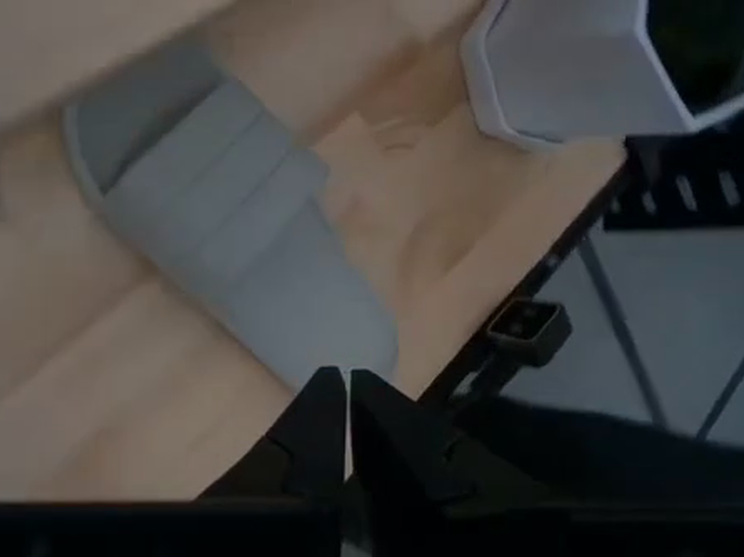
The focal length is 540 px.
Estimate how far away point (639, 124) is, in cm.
32.7
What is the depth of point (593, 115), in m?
0.345
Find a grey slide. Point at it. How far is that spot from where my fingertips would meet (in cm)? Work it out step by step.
Where the fingertips would meet: pixel (346, 399), depth ≈ 11.0 cm
Grey slide: pixel (201, 180), depth ≈ 27.2 cm
Ahead = object depth − fingertip depth = 27.2 − 11.0 = 16.2 cm
Right of the fingertips ≈ -5.8 cm
Down from the fingertips ≈ -8.2 cm
Distance = √(ahead² + right² + down²) = √(16.2² + (-5.8)² + (-8.2)²) = 19.1 cm
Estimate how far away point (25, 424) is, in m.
0.281
